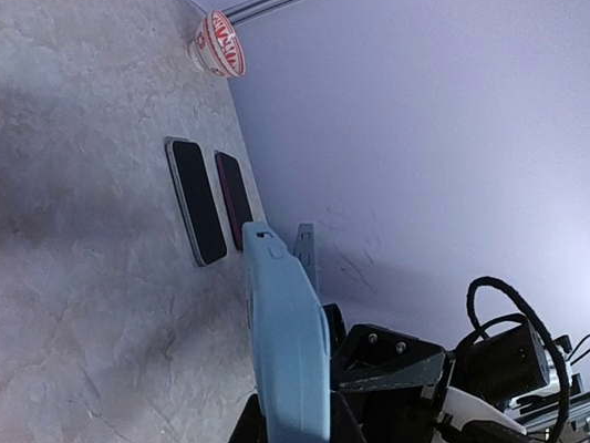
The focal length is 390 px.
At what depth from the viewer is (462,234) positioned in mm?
696

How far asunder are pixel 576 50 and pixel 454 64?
282 mm

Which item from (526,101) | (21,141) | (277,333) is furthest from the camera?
(526,101)

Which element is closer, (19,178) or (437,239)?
(19,178)

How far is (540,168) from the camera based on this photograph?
64.8 cm

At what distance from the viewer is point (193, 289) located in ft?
1.304

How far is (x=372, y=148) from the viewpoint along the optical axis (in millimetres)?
723

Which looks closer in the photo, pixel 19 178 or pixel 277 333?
pixel 277 333

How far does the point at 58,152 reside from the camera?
0.838 ft

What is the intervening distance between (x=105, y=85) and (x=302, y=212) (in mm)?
489

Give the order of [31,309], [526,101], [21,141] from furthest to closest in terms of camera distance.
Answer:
[526,101] > [21,141] > [31,309]

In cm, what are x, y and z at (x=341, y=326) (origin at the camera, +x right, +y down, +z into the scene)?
(8.0, 18.0, 65.4)

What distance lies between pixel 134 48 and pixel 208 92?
0.195 metres

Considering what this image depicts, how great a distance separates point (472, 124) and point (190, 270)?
0.571 m

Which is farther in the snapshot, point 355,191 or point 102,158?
point 355,191

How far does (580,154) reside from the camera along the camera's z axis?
62.4cm

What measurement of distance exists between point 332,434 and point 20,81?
0.297m

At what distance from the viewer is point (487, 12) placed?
0.642 meters

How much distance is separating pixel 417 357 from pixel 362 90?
1.995 ft

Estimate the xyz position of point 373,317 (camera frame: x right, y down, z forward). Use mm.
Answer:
(155, 189, 749)

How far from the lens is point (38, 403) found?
0.181m

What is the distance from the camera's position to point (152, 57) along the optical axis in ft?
1.413

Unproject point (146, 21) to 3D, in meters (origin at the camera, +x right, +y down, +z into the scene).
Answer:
(-0.190, -0.256, 0.433)
